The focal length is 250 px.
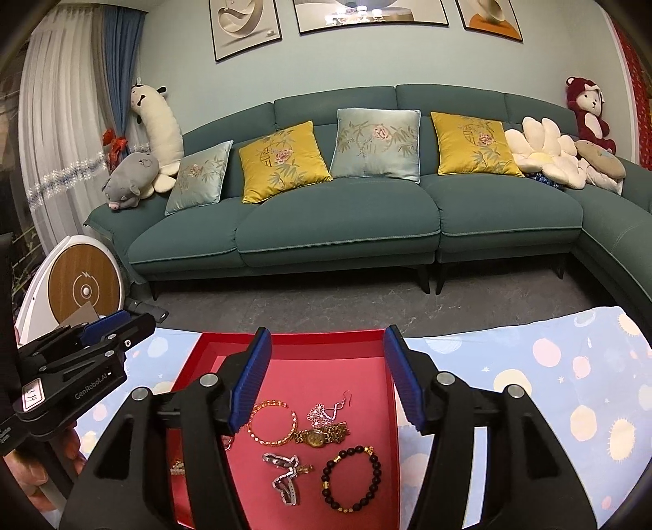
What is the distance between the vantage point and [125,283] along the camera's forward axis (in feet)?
3.520

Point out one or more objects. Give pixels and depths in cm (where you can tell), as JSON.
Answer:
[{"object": "gold watch", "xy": [321, 435], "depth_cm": 20.1}, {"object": "blue dotted cloth", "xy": [549, 387]}, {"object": "red tray", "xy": [285, 338], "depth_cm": 28.5}, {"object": "silver link bracelet", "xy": [285, 477]}, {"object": "dark bead bracelet", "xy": [351, 477]}, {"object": "gold bangle", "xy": [270, 424]}]

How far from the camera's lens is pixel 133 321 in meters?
0.141

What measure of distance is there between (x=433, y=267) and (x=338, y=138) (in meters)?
0.757

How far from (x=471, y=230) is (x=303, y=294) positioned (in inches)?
28.41

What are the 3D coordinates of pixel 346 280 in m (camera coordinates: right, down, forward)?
(0.089, 0.070, 1.119)

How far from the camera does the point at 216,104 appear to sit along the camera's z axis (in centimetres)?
132.7

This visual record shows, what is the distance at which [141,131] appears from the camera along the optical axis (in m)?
1.384

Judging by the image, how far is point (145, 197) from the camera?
111.7 cm

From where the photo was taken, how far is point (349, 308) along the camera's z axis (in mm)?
956

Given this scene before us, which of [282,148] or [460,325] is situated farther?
[282,148]

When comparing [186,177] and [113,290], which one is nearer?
[113,290]

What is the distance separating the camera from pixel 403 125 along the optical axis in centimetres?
98.9

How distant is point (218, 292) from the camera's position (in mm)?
1199

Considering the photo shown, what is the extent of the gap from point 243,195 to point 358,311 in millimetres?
835

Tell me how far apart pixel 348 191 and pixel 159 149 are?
142.9 centimetres

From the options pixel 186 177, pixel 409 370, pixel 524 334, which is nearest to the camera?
pixel 409 370

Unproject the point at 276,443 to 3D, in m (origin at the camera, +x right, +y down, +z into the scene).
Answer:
(-0.051, 0.182, 0.204)
